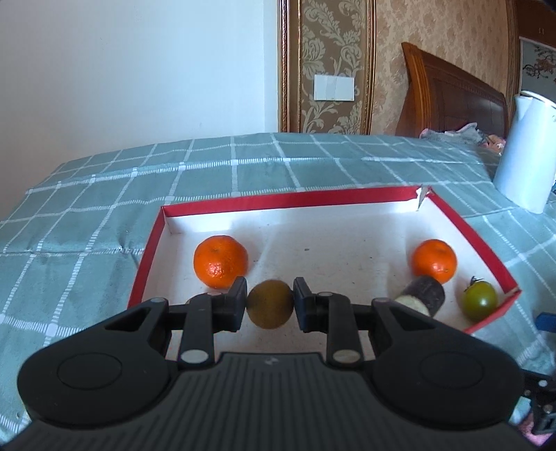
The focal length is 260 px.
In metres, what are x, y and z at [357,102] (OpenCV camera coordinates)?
(0.320, -0.437, 0.865)

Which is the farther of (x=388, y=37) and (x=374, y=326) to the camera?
(x=388, y=37)

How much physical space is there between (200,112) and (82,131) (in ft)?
1.267

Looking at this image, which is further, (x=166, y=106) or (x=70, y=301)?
(x=166, y=106)

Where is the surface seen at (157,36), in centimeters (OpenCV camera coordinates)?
(-33.2, -53.5, 56.4)

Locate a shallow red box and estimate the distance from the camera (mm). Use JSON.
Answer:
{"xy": [149, 256], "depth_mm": 201}

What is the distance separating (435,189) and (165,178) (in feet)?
1.460

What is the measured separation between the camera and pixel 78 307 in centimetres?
17.6

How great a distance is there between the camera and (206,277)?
0.616 ft

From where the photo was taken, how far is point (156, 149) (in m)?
0.518

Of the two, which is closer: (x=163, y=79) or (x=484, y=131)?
(x=163, y=79)

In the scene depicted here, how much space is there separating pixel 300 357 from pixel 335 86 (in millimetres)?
910

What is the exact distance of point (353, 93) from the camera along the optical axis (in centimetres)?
83.7

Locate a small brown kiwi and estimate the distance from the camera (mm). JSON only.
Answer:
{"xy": [270, 304], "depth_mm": 128}

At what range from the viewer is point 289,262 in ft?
0.760

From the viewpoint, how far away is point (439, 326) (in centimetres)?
6.6

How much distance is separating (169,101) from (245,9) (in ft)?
1.274

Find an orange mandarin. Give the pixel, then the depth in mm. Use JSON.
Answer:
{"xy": [220, 261], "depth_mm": 188}

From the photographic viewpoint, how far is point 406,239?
0.258 m

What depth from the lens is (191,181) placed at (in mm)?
378

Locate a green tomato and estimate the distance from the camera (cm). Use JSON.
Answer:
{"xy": [480, 300], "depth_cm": 15.1}
